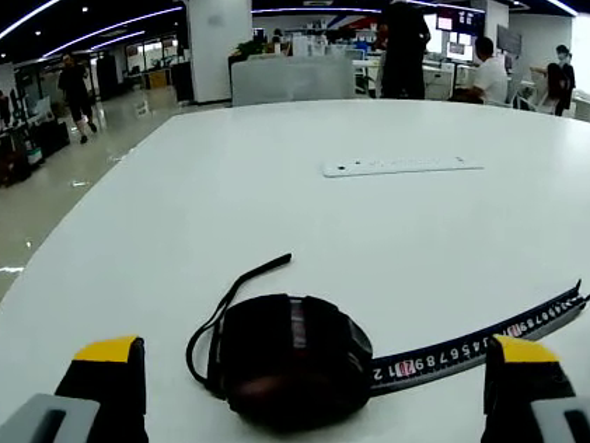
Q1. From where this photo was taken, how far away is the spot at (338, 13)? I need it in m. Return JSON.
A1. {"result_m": 5.062}

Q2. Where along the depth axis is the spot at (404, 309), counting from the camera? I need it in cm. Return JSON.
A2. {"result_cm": 23.5}

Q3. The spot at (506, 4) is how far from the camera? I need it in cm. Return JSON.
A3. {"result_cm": 403.5}

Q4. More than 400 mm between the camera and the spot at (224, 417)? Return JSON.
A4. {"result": false}

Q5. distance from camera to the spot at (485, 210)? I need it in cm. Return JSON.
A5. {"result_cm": 34.4}

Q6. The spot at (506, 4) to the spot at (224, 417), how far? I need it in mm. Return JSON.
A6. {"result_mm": 7832}

